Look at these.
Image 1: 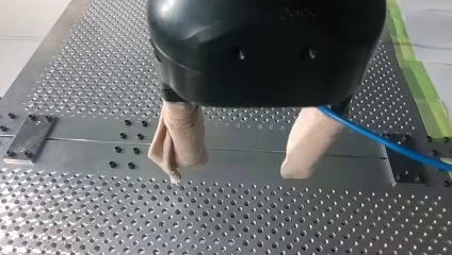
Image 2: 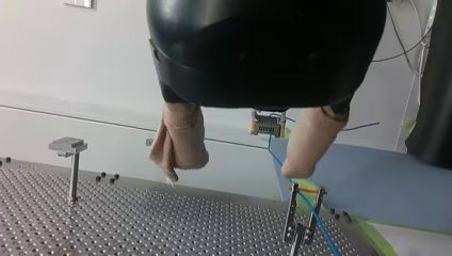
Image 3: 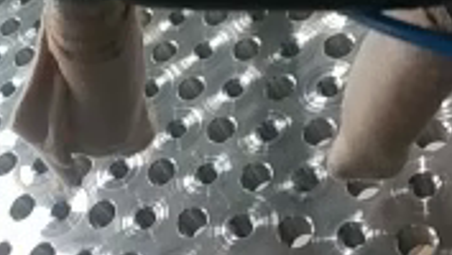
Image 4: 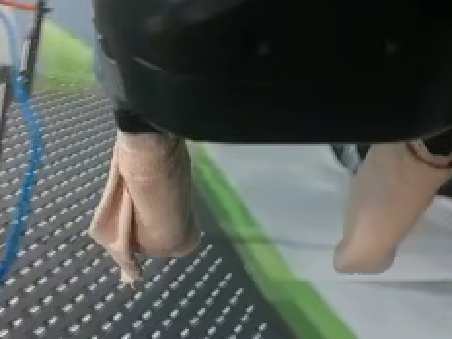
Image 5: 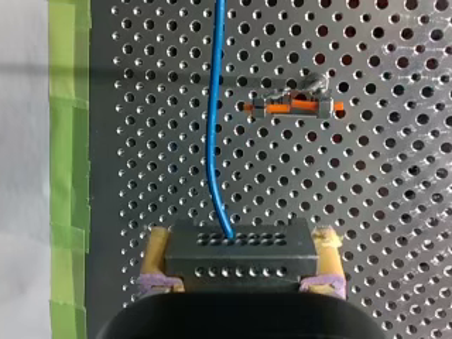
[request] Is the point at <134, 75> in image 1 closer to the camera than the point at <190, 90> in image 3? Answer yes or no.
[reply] no
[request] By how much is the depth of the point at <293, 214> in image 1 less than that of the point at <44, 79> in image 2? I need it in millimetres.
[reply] 834 millimetres
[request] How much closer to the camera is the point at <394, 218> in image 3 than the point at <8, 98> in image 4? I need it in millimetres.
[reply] 197 millimetres
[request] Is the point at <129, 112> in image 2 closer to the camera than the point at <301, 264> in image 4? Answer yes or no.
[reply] no
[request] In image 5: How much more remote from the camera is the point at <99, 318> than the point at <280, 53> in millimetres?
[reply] around 108 millimetres
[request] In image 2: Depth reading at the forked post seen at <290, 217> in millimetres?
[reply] around 338 millimetres
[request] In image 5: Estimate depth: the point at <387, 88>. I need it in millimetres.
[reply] around 303 millimetres
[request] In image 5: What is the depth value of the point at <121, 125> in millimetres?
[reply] around 368 millimetres
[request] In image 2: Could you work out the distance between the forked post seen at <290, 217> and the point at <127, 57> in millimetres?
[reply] around 1157 millimetres
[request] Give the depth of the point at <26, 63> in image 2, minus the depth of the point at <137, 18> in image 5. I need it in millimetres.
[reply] 955 millimetres
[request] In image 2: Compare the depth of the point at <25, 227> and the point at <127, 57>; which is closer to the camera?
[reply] the point at <25, 227>
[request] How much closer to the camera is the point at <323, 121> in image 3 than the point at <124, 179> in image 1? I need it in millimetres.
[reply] 313 millimetres
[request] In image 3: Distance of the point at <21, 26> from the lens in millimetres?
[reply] around 273 millimetres
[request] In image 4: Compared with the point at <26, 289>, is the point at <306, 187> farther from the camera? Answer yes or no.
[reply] yes
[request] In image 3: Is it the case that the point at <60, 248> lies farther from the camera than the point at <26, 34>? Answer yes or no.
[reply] no
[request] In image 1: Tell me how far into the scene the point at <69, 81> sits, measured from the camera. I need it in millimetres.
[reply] around 660 millimetres
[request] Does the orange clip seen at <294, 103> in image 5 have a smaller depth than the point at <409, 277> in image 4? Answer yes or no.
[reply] yes
